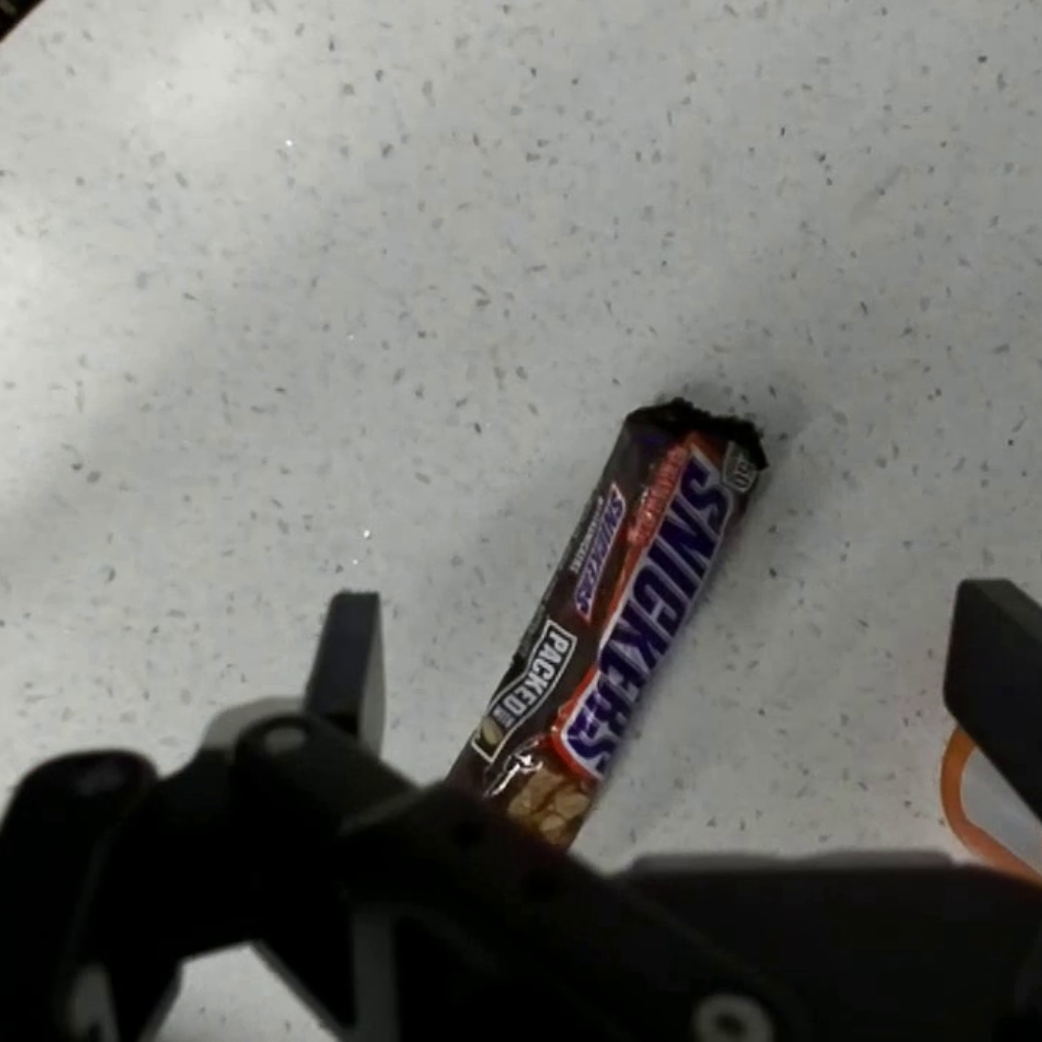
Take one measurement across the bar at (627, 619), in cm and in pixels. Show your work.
True size: about 3.1 cm
Endpoints: (550, 580), (673, 643)
Size in the image = sqrt((673 - 550)^2 + (643 - 580)^2) = 138 px
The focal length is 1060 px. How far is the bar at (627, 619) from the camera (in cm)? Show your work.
Distance = focal length * true size / size in the image = 1060 * 3.1 / 138 = 23.8 cm
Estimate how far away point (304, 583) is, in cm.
25.8
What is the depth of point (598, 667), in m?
0.24
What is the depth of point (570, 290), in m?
0.25
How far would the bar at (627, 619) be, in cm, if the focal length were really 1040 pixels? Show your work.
Distance = focal length * true size / size in the image = 1040 * 3.1 / 138 = 23.4 cm
